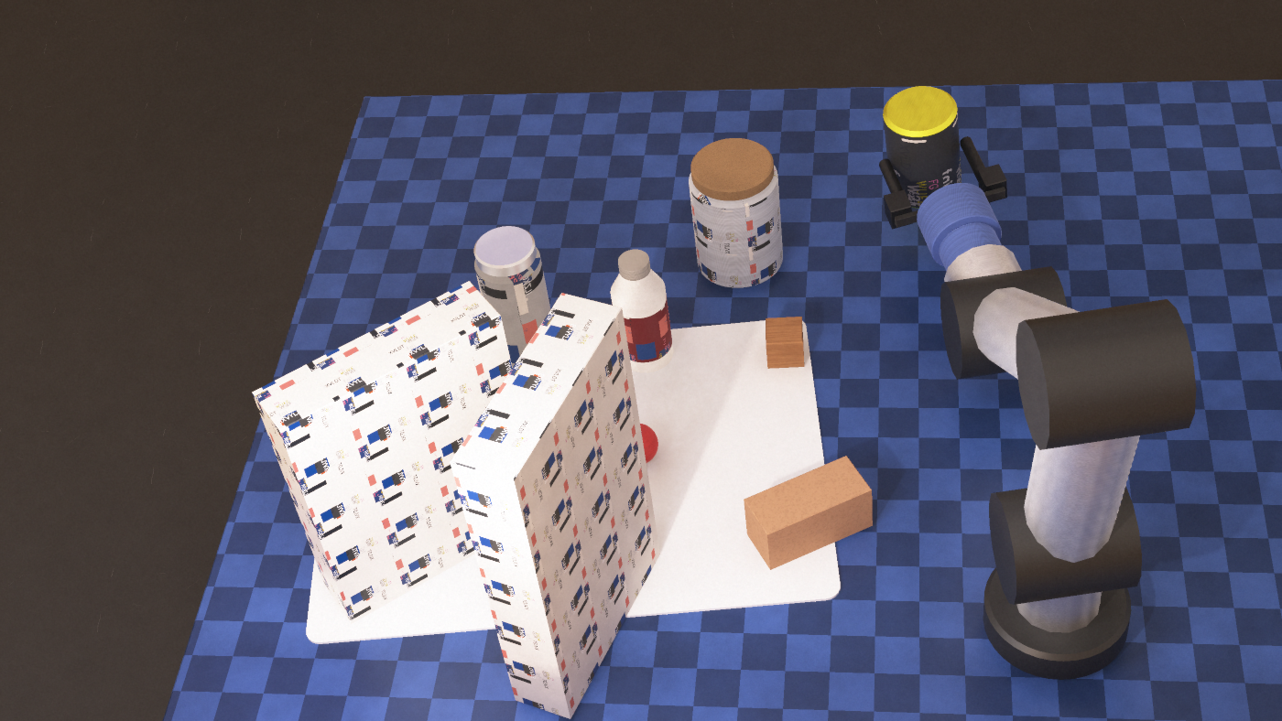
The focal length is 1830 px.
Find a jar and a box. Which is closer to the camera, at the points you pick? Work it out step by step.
Jar: at (736, 212), depth ≈ 181.1 cm
Box: at (809, 512), depth ≈ 161.1 cm
Compare the depths: 161.1 < 181.1
Closer: box
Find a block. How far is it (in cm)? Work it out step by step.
Position in the image: (784, 342)
Edge pixels: (783, 318), (785, 367)
Span in the image = √((785 - 783)² + (367 - 318)²) = 49 px
True span ≈ 4.8 cm
Depth = focal length · true span / span in the image = 1830 · 4.8 / 49 = 179.3 cm
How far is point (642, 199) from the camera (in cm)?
200.5
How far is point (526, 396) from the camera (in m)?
1.379
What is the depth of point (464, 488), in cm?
135.9
